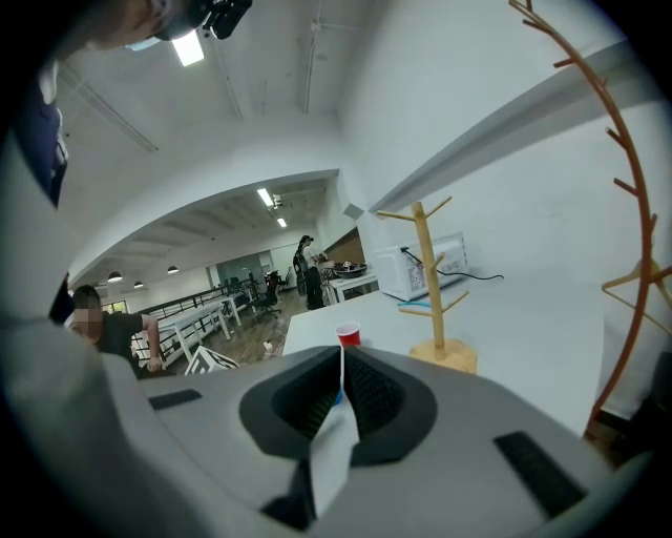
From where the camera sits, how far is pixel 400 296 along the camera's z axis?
70.1 cm

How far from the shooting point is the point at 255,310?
4.036 m

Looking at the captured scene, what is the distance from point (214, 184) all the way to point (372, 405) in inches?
95.38

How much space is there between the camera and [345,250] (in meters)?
3.908

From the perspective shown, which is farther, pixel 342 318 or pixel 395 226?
pixel 395 226

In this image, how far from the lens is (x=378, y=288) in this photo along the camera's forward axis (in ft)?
6.755

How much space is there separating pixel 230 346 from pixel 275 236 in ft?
12.021

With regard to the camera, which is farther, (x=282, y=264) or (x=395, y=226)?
(x=282, y=264)

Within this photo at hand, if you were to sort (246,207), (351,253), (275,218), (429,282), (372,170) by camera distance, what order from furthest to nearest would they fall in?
(275,218), (246,207), (351,253), (372,170), (429,282)

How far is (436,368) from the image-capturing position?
2.49 inches

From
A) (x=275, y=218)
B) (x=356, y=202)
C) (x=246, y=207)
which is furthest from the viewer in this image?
(x=275, y=218)

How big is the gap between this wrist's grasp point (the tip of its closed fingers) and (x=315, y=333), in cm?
55.4

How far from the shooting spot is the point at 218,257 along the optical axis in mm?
4476

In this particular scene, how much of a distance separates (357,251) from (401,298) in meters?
2.491

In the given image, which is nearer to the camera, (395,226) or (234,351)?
(395,226)

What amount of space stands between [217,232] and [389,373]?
6.202m

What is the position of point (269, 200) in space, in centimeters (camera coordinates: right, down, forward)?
(-177.0, -159.7, 348.8)

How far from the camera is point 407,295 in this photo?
25.56 inches

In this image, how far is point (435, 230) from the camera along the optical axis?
1.101 meters

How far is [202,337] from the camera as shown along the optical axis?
249.0cm

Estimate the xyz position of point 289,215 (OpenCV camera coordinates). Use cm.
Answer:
(-179.6, -169.6, 509.6)

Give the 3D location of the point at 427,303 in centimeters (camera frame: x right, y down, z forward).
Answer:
(35.9, 15.7, 60.4)

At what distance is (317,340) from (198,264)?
6.049 metres

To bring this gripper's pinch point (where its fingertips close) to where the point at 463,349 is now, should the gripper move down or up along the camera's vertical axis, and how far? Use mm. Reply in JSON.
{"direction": "down", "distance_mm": 136}

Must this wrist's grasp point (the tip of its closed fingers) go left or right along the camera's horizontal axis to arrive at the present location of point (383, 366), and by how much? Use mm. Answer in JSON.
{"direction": "right", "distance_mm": 29}

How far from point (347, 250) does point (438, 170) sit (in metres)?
3.019

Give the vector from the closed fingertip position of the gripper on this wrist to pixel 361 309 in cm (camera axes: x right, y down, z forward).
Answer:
(10.4, 16.2, 64.6)
